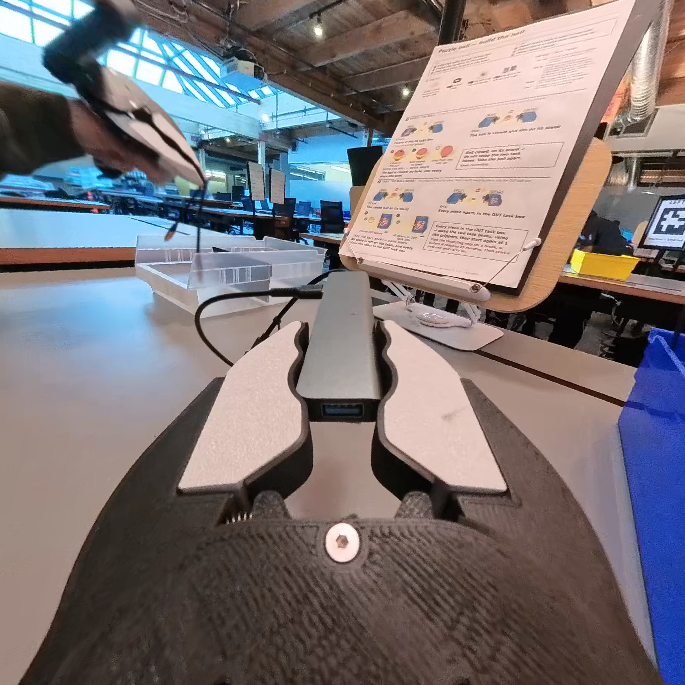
measured depth of pixel (560, 375): 401 millimeters.
pixel (86, 180) depth: 3849 millimeters.
distance pixel (560, 375) to pixel (456, 559): 453 millimeters.
